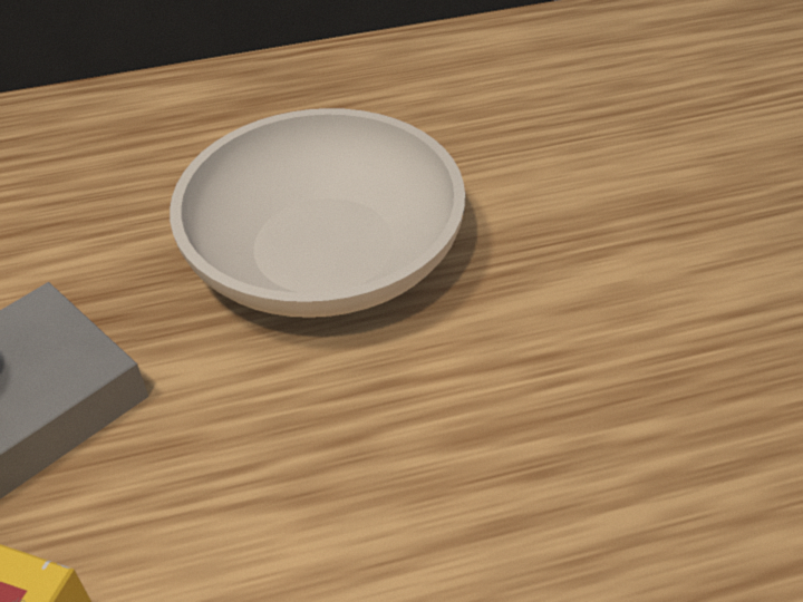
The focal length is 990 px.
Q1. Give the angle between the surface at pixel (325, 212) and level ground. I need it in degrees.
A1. 0°

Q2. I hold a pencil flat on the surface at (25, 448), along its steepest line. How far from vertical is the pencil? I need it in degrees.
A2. 0°

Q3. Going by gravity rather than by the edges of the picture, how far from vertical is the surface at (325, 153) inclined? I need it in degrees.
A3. 47°

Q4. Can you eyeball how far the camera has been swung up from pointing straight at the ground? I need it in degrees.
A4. 44°

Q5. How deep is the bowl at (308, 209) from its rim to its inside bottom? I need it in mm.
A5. 27 mm

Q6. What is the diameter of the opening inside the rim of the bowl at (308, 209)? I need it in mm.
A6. 111 mm

